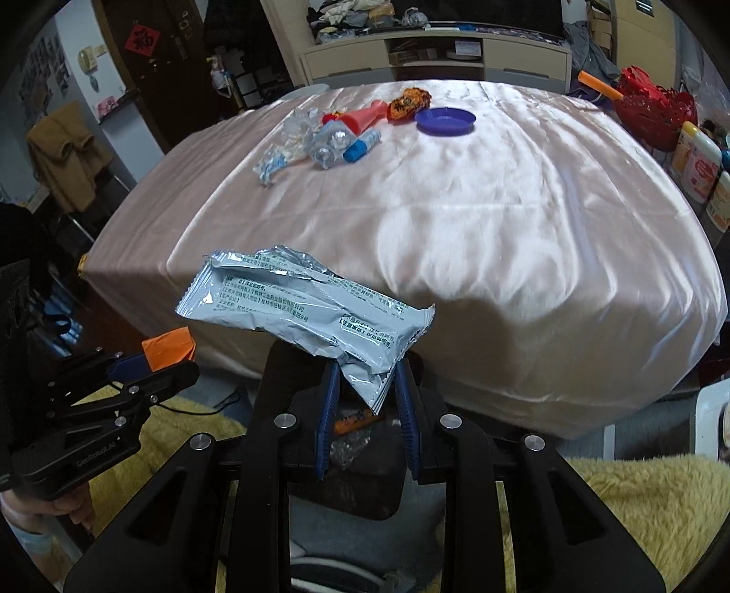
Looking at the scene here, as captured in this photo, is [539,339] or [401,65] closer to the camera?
[539,339]

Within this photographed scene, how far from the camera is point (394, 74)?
1208 millimetres

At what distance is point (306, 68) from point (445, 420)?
1803 mm

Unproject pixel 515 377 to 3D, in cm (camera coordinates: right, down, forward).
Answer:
(14.2, 7.3, 23.1)

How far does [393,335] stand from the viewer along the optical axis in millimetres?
123

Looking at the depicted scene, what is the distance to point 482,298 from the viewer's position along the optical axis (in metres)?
0.166

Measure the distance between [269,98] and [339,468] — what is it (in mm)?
2316

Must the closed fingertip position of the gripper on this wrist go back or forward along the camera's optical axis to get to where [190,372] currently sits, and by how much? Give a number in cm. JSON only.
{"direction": "forward", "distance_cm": 2.0}

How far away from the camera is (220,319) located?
0.124 m

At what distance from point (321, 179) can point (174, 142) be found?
2091mm

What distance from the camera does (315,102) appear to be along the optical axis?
45.2 centimetres

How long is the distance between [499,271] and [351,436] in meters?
0.398

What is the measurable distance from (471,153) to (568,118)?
248mm

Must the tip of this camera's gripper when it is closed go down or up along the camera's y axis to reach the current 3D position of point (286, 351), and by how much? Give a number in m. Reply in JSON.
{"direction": "down", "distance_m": 0.031}

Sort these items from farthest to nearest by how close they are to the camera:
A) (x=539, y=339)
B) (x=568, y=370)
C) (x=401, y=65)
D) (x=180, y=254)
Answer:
(x=401, y=65)
(x=180, y=254)
(x=568, y=370)
(x=539, y=339)

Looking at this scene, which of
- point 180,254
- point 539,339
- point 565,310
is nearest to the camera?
point 565,310

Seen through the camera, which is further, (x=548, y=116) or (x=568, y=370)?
(x=548, y=116)

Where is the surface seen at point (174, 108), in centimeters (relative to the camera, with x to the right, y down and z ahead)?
(-148.6, -149.9, 142.7)

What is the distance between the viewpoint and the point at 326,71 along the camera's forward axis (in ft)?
3.931

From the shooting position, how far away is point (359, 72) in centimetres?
117.9

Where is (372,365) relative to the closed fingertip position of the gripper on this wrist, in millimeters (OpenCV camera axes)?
(2, -10, -16)

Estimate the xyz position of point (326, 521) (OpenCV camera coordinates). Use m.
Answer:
(-0.070, 0.411, 0.400)

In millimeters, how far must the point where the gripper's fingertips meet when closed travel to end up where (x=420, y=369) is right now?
177

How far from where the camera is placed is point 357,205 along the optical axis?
229 millimetres

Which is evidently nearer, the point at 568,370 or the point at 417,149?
the point at 568,370

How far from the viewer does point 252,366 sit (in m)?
0.412

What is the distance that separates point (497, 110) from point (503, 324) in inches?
13.54
